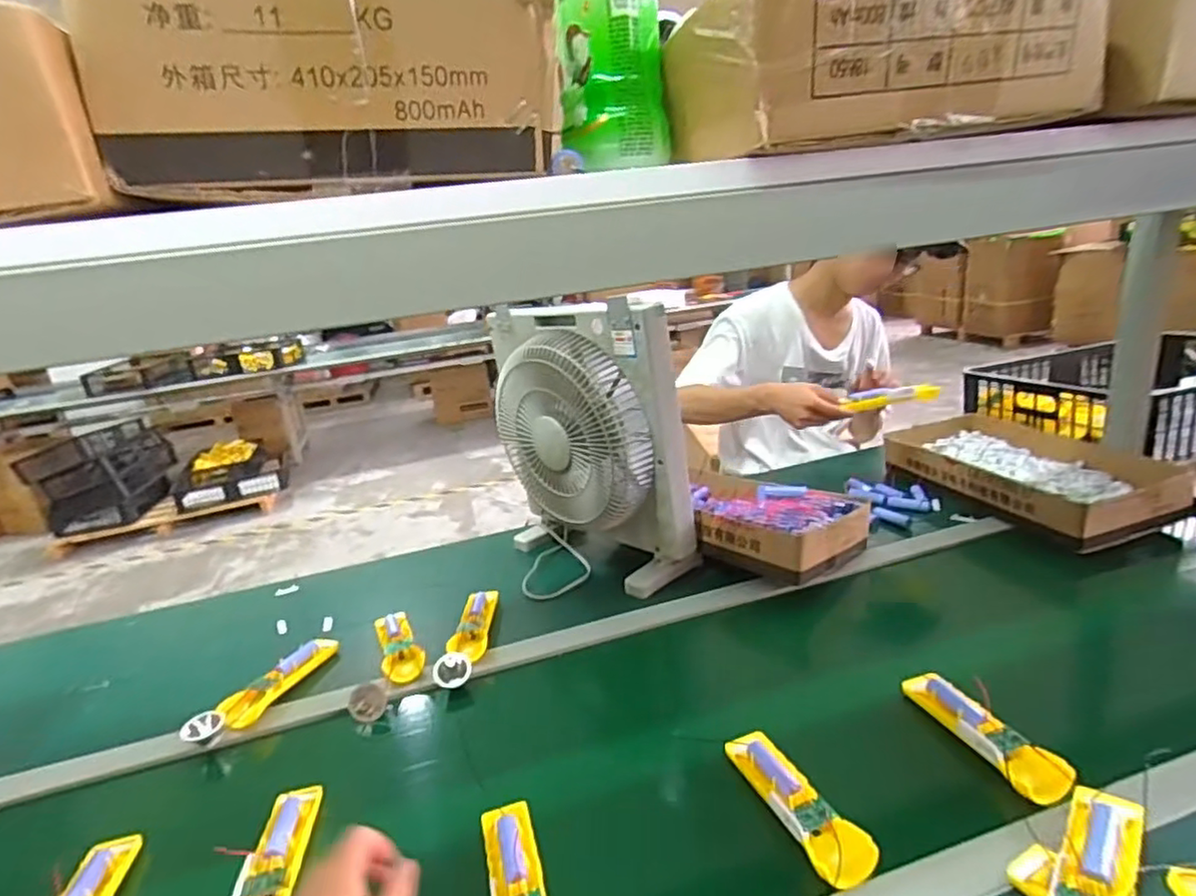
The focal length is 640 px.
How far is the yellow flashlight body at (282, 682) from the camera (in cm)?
83.7
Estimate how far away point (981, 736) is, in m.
0.619
